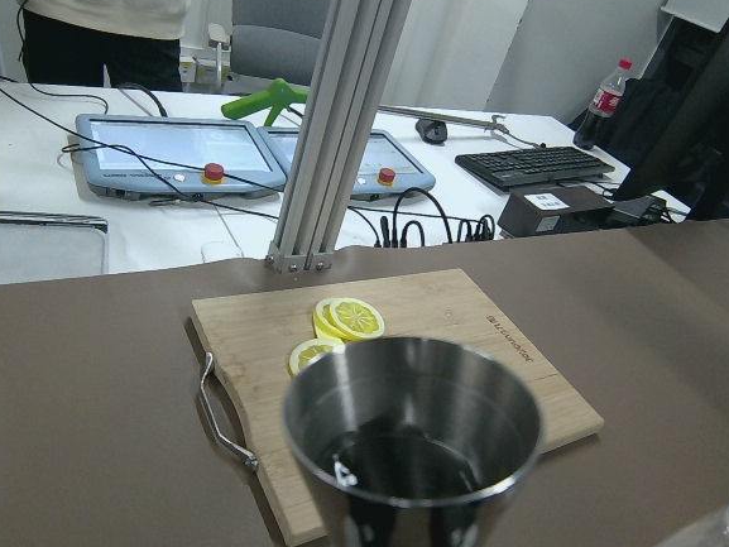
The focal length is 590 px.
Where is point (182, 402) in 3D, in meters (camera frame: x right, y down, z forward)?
(-0.144, 0.102, 0.463)

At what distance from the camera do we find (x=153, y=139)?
94.3 cm

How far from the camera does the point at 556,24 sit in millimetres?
2369

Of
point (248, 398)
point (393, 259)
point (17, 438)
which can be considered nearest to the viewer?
point (17, 438)

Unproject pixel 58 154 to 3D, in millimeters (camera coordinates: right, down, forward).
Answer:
(-466, -181, 885)

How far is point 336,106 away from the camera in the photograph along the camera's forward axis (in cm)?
52.9

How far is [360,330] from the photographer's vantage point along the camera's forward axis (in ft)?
1.813

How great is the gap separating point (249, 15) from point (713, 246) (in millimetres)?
1742

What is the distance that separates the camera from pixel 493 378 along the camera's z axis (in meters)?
0.228

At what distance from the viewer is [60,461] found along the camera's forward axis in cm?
39.7

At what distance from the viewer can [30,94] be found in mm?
1018

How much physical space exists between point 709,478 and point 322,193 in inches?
18.06

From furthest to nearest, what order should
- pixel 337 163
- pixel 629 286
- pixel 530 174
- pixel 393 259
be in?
pixel 530 174, pixel 629 286, pixel 393 259, pixel 337 163

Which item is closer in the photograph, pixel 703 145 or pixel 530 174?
pixel 703 145

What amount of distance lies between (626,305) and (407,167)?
501 mm

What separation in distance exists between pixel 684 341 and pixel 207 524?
62.6cm

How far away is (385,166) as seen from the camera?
111.2cm

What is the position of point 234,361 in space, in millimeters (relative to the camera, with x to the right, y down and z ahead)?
(-108, 74, 489)

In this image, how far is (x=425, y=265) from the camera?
2.354 ft

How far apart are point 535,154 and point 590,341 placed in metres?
0.810

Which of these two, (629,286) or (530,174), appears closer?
(629,286)

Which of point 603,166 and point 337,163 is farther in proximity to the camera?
point 603,166

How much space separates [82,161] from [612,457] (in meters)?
0.777
